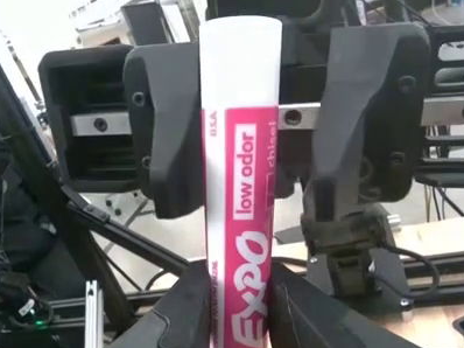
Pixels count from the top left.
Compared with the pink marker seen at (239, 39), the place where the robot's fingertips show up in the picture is lower.
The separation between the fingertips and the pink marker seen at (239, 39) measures 6 cm.
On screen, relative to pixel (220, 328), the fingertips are higher.
